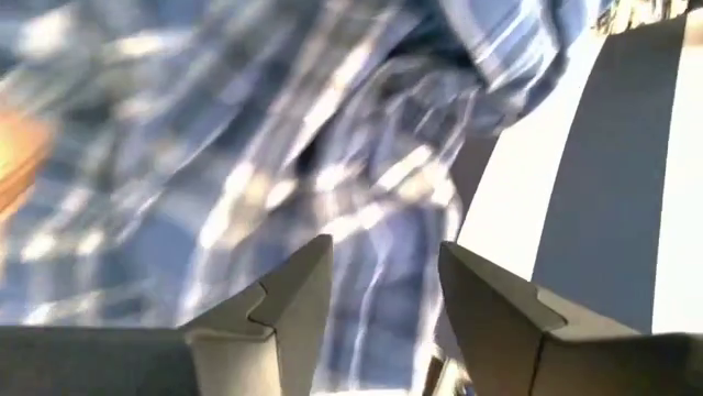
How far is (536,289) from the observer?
0.233 ft

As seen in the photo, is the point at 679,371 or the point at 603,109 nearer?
the point at 679,371

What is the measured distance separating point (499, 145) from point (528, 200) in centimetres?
7.8

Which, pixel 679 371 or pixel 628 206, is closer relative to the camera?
pixel 679 371

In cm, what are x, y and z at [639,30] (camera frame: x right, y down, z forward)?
(26.6, -15.5, 32.4)

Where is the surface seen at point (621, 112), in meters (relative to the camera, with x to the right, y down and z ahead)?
(0.208, -0.066, 0.271)

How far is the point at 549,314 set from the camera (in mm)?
61

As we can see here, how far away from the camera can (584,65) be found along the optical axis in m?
0.338

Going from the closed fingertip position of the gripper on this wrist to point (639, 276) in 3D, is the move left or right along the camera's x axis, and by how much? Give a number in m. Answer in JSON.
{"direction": "right", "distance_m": 0.155}

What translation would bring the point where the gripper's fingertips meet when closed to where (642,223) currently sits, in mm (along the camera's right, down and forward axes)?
(167, -4, 105)

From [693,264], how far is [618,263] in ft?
0.106

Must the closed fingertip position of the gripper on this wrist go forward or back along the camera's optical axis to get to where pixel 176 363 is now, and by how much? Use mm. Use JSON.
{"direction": "back", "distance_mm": 74}

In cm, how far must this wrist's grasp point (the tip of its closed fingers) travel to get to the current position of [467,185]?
24.0

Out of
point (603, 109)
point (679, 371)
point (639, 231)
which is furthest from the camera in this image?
point (603, 109)

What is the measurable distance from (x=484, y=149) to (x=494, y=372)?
298mm

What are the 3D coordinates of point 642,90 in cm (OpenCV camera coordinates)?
(22.6, -8.4, 27.3)

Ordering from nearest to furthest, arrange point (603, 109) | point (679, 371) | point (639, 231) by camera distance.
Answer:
point (679, 371) → point (639, 231) → point (603, 109)

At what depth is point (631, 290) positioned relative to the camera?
0.202m

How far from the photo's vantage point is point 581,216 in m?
0.241

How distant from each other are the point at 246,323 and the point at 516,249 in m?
0.245

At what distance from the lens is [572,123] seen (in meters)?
0.295

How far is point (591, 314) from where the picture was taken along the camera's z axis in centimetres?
6.2

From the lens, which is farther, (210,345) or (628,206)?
(628,206)

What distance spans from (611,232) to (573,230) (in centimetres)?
2.1

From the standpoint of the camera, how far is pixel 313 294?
0.082 metres

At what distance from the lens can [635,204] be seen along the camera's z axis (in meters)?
0.222

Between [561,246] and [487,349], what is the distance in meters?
0.198
